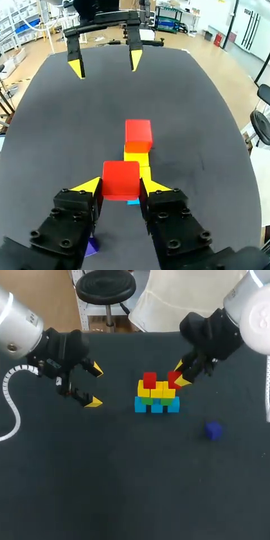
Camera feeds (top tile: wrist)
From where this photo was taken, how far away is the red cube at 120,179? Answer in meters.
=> 0.098 m
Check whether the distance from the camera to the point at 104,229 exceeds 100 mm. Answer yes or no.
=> yes
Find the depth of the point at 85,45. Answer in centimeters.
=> 208.5 cm
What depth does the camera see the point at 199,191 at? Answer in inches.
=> 9.1 in
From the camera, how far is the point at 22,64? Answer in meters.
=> 1.790 m
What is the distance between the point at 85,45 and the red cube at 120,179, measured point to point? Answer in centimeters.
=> 282.1 cm
